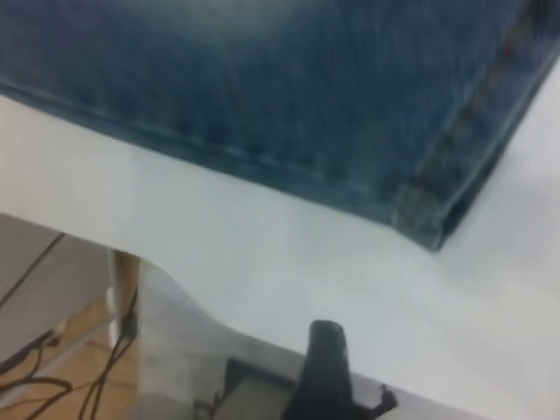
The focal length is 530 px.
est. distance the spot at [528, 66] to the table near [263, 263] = 13.9 cm
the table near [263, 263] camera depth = 25.7 cm
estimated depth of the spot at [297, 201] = 23.9 cm
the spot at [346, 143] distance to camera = 21.8 cm
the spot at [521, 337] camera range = 21.6 cm
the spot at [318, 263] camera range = 24.4 cm
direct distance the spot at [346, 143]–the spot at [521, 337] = 10.5 cm
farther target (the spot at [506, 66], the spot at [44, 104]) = The spot at [44, 104]
